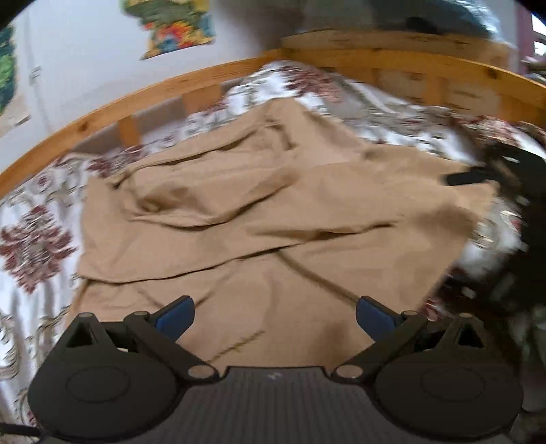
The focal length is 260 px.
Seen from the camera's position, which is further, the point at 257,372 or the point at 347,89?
the point at 347,89

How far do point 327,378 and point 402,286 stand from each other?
158mm

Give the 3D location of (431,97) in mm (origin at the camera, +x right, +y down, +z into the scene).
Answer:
(358, -321, 441)

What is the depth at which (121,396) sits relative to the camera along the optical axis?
0.04m

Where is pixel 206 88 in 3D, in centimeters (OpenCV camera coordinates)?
(-19.1, -40.5, 59.3)

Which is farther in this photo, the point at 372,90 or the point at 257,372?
the point at 372,90

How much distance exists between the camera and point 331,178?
0.36 m

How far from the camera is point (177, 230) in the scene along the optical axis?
330 millimetres

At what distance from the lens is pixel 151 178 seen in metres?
0.33

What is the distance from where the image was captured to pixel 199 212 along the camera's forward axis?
31.8 cm

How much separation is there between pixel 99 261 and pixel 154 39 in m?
0.61

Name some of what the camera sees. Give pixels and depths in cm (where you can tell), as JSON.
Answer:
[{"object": "tan jacket", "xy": [273, 218], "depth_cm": 29.4}, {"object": "zipper", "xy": [317, 277], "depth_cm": 22.6}, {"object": "wooden bed rail", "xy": [102, 113], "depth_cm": 44.6}, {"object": "patterned bedspread", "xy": [30, 239]}, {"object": "colourful poster", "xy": [177, 30], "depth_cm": 50.3}]

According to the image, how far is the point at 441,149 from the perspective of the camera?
0.33m

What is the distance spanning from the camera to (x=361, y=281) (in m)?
0.20

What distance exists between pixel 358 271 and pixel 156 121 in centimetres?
62.0

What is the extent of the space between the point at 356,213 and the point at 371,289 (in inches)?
4.70

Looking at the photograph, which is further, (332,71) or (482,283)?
(332,71)

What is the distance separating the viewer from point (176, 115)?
0.60m
